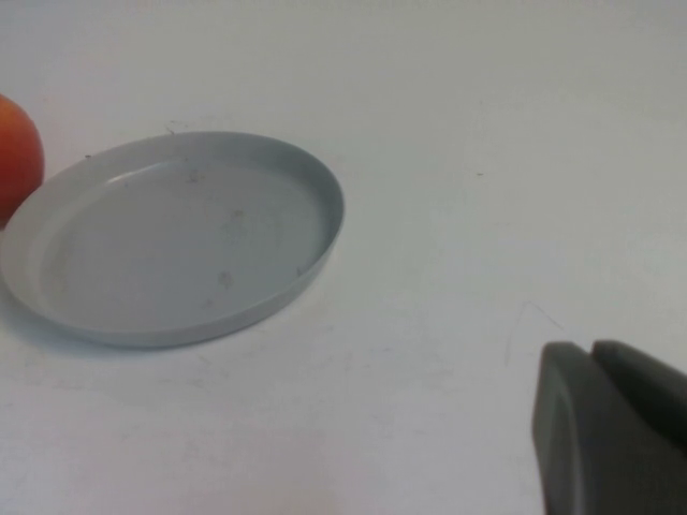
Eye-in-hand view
distance from the point at (24, 283) to the grey plate seen at (173, 247) is roughly 7.7 cm
distance from the point at (308, 410) to the point at (595, 362) is roughly 19.0 cm
distance from the point at (79, 40) to the point at (571, 425) is roughly 59.5 cm
distance from the point at (388, 322) to the point at (195, 293) is roughly 10.0 cm
For the grey plate seen at (173, 247) versus the point at (308, 410), the deeper object is the grey plate seen at (173, 247).
